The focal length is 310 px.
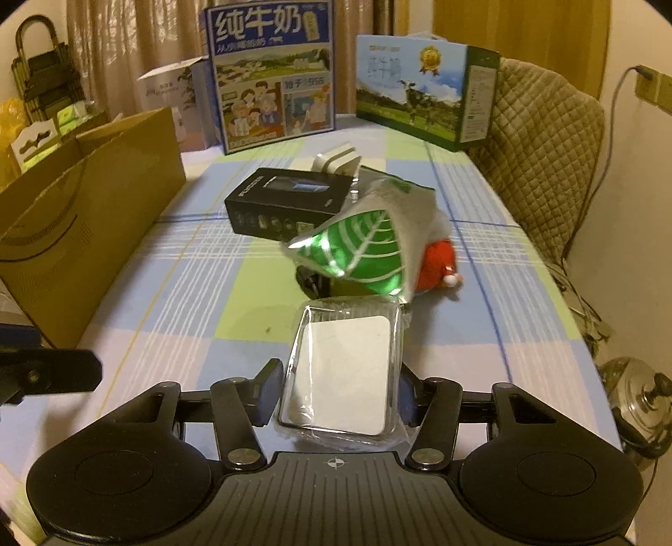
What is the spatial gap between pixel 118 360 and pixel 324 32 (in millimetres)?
576

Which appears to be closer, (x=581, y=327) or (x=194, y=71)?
(x=194, y=71)

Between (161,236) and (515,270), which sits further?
(161,236)

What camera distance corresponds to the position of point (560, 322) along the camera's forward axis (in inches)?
9.05

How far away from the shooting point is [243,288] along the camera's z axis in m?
0.269

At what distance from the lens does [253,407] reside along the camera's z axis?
0.303ft

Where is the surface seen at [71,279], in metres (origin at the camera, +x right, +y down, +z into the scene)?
(-0.241, -0.010, 0.210)

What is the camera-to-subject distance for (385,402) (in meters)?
0.117

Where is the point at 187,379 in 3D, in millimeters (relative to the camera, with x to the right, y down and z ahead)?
(-108, 64, 203)

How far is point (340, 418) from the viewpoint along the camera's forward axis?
4.69 inches

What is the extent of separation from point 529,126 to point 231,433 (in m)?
0.813

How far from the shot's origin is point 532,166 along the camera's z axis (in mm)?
637

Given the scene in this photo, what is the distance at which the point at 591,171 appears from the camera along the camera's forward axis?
0.603 m

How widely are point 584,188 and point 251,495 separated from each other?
97.4 cm

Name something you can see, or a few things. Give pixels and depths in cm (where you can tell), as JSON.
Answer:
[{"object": "green leaf-print pouch", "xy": [361, 252], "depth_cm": 18.1}, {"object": "clear-wrapped white packet", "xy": [347, 370]}, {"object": "checked tablecloth", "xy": [189, 303], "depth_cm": 25.7}]

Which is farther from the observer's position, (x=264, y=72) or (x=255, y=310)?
(x=264, y=72)

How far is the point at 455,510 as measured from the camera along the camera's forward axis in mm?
41

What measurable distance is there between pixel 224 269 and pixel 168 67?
0.487m
